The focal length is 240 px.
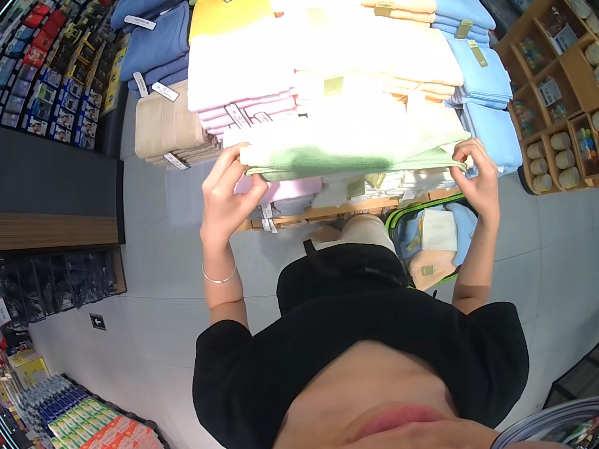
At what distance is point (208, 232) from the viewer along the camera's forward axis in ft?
1.007

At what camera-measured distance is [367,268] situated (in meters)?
0.453

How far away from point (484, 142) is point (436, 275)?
0.683 meters

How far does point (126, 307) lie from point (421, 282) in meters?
2.271

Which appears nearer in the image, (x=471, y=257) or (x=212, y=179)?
(x=212, y=179)

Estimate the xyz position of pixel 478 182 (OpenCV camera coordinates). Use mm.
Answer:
(257, -62, 279)

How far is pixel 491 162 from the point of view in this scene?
0.846ft

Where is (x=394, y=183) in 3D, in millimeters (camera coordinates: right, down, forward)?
(231, -102, 558)

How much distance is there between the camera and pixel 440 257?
3.024 feet

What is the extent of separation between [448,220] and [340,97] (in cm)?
77.8

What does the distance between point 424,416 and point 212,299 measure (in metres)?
0.400

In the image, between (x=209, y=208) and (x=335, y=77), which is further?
(x=335, y=77)

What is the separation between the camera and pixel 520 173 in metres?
1.247

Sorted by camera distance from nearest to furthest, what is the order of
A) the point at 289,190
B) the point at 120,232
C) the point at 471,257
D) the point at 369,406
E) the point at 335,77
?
the point at 369,406 → the point at 471,257 → the point at 335,77 → the point at 289,190 → the point at 120,232

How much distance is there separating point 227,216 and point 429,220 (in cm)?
92.0

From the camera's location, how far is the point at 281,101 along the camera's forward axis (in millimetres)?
438

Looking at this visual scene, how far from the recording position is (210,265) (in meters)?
0.355

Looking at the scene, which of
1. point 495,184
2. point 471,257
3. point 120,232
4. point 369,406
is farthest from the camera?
point 120,232

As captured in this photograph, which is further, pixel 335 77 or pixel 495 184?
pixel 335 77

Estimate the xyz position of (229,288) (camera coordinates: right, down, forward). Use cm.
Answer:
(-12.5, 11.4, 40.9)

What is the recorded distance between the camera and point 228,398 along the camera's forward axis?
19.1cm

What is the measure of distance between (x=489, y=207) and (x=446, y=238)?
2.353 feet

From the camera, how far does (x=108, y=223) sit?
136.4 centimetres
